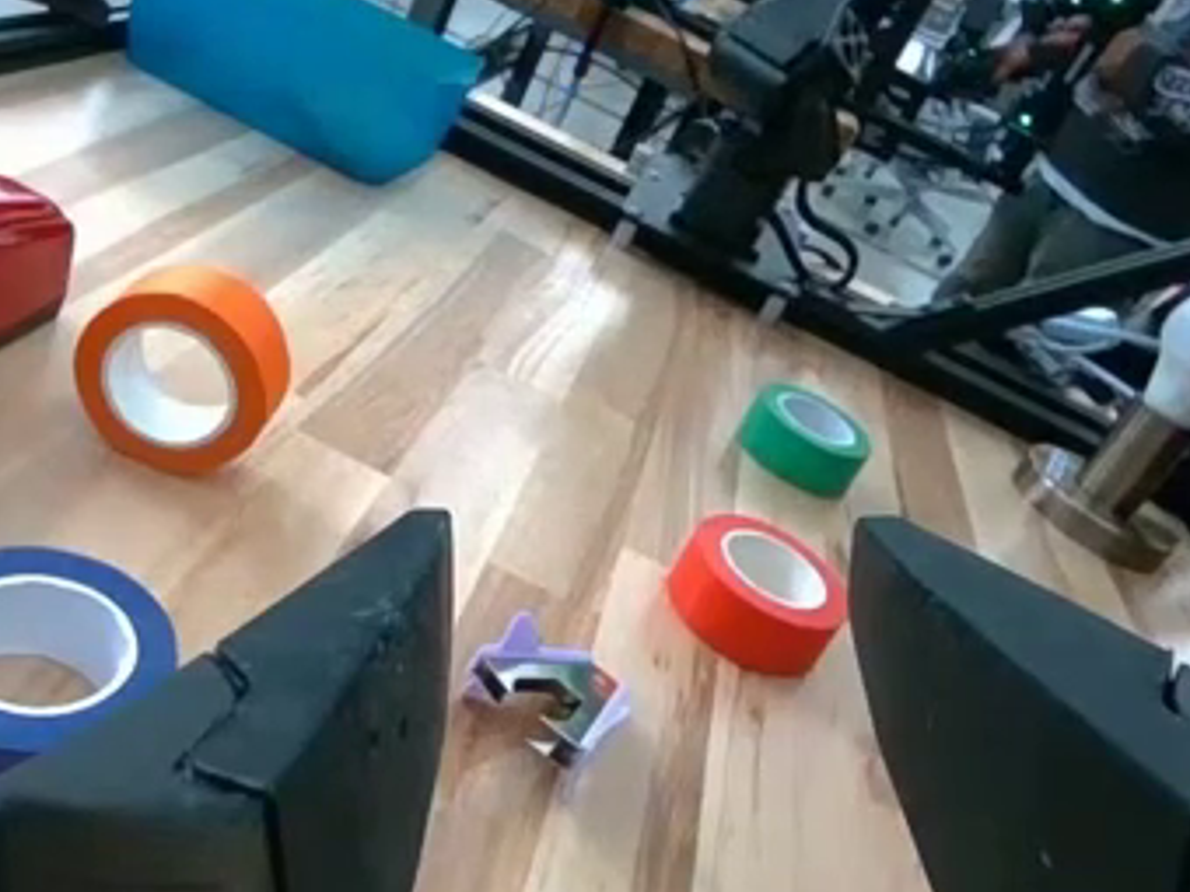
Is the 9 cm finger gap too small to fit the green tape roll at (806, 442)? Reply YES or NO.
NO.
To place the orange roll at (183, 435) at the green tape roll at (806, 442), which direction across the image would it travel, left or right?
Right.
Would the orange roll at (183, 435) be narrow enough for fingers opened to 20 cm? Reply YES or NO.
YES.
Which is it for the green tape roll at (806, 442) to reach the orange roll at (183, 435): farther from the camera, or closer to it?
Closer.
